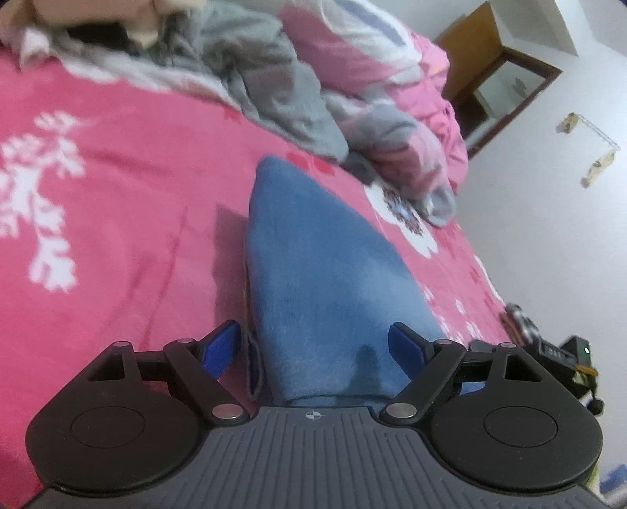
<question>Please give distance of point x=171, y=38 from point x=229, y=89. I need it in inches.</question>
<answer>5.1 in</answer>
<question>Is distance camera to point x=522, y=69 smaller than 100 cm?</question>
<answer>Nope</answer>
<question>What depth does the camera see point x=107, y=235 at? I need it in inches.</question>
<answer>5.5 in</answer>
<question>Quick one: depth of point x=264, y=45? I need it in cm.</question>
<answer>35.2 cm</answer>
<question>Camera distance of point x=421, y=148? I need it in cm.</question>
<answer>53.6 cm</answer>
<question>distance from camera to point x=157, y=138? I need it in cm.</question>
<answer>22.5 cm</answer>
